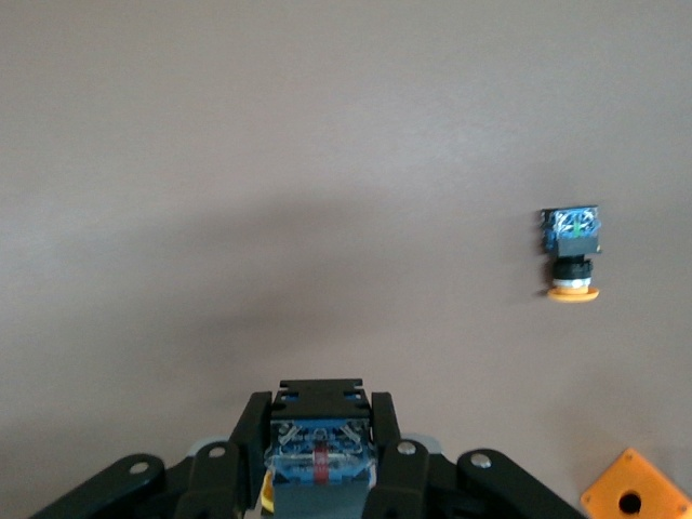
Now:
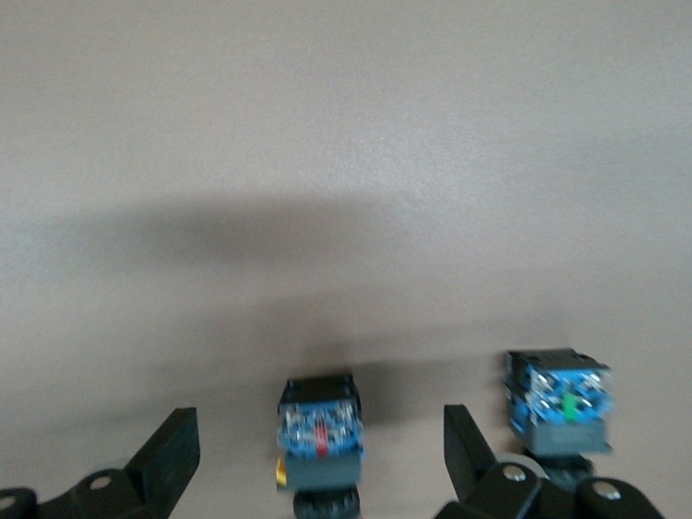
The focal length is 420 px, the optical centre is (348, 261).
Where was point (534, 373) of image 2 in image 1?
[557, 214]
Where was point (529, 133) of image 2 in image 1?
[546, 83]
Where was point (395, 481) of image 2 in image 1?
[481, 291]
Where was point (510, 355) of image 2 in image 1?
[543, 211]
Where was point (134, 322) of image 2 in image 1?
[334, 208]
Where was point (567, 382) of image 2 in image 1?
[575, 215]
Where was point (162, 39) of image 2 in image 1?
[343, 51]
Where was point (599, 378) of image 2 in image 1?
[593, 212]
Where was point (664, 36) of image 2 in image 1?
[622, 18]
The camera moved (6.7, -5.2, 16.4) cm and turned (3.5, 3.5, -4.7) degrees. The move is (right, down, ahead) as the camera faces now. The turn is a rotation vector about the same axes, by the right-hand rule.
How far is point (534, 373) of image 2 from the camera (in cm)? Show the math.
Same point in image 1: (557, 214)
Lens distortion: small
With the camera's turn undone = (557, 214) rotated by (-3.5, -3.5, 4.7) degrees = (527, 256)
Shift in y = 256 − 373 = -117 px
Pixels from centre = 256 − 261 = -5 px
Depth = (focal length × move down − pixels from centre × move ahead) ÷ shift = (420 × (-5.2) − (-5) × 16.4) ÷ (-117) = (-2184 − (-82)) ÷ (-117) = -2102 ÷ (-117) = 18.0 cm
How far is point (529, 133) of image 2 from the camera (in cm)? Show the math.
Same point in image 1: (546, 83)
Lens distortion: small
With the camera's turn undone = (546, 83) rotated by (-3.5, -3.5, 4.7) degrees = (524, 132)
Shift in x = 524 − 529 = -5 px, too small to triangulate
Depth ≈ 18.7 cm
